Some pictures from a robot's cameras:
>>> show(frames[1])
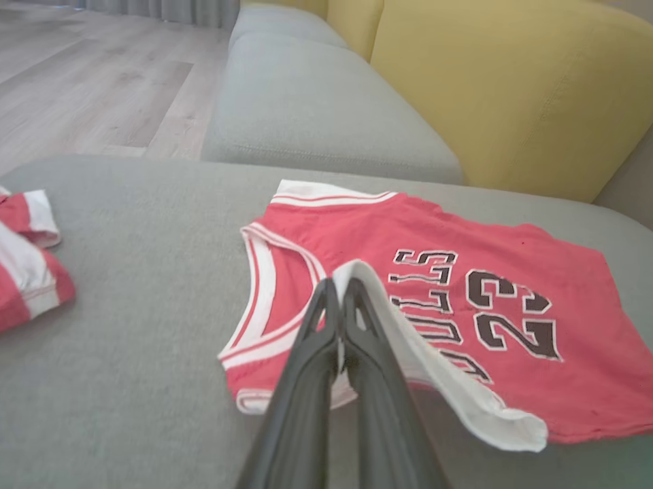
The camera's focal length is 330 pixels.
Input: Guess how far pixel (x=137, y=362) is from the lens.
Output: About 236 millimeters
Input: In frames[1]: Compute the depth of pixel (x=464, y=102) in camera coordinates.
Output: About 830 millimeters
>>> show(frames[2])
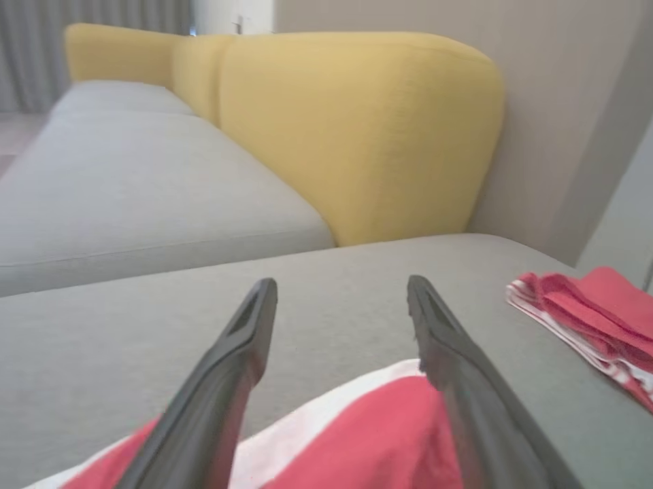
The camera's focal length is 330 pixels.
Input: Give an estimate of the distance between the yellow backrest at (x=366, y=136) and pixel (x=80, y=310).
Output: About 490 millimeters
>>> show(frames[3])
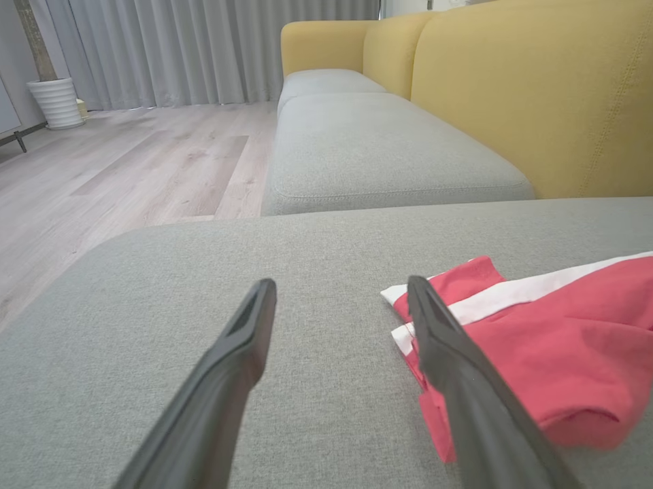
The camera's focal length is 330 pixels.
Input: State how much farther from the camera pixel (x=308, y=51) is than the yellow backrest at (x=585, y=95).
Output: About 2024 millimeters
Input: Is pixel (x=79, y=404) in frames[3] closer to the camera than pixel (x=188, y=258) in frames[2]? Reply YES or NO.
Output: YES
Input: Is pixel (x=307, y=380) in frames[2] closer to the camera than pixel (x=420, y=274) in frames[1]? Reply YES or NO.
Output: YES
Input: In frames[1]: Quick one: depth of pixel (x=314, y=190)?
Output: About 403 millimeters
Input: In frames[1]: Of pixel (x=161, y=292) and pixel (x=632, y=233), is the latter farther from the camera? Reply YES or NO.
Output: YES
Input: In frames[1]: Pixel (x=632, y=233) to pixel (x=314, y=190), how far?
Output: About 580 millimeters
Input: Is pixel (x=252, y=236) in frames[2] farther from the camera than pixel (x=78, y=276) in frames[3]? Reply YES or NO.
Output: YES
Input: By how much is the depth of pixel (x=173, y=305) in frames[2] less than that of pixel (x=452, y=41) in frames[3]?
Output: 793 millimeters
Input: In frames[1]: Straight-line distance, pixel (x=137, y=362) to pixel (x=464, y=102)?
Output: About 884 millimeters
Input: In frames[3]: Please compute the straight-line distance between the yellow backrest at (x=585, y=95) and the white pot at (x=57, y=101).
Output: About 3538 millimeters
